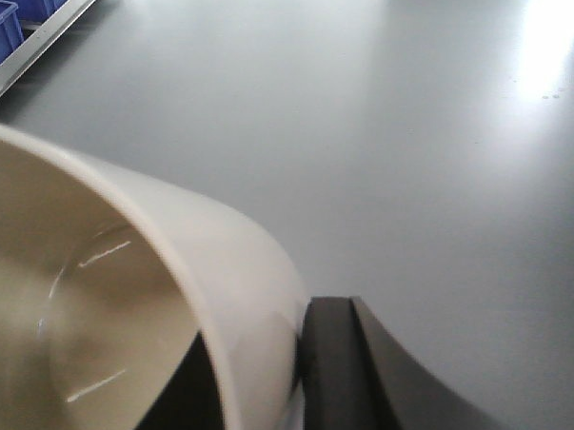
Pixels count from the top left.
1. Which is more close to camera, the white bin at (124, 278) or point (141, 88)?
the white bin at (124, 278)
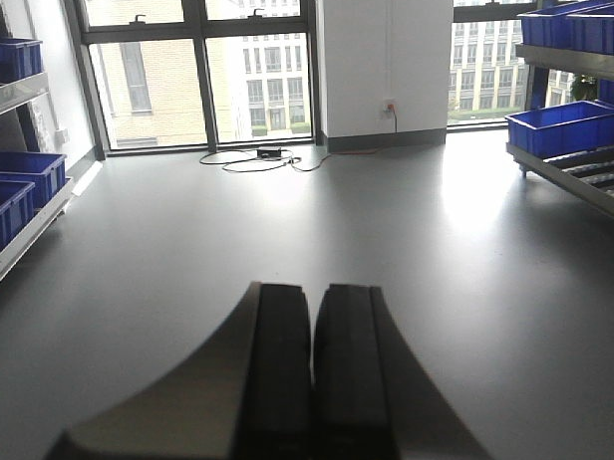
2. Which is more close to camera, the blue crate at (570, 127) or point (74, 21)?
the blue crate at (570, 127)
